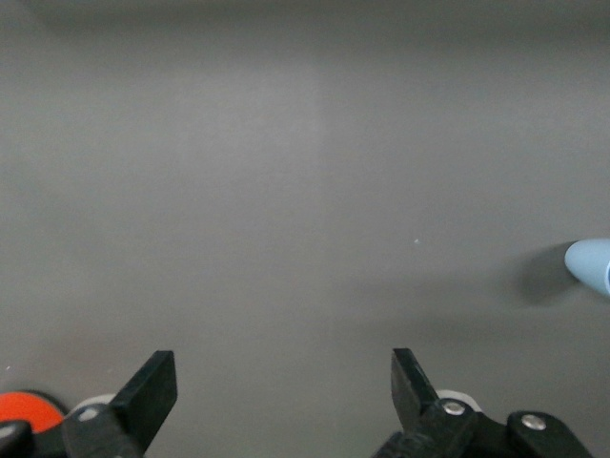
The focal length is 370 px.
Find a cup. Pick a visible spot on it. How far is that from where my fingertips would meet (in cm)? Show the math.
Where the fingertips would meet: pixel (284, 372), depth ≈ 16.4 cm
Cup: pixel (593, 266), depth ≈ 47.1 cm
Ahead = object depth - fingertip depth = 47.1 - 16.4 = 30.7 cm
Right of the fingertips ≈ 37.7 cm
Down from the fingertips ≈ -1.9 cm
Straight-line distance = √(ahead² + right² + down²) = √(30.7² + 37.7² + (-1.9)²) = 48.7 cm
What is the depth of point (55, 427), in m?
0.108
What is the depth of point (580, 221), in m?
0.532
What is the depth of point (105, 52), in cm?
55.7
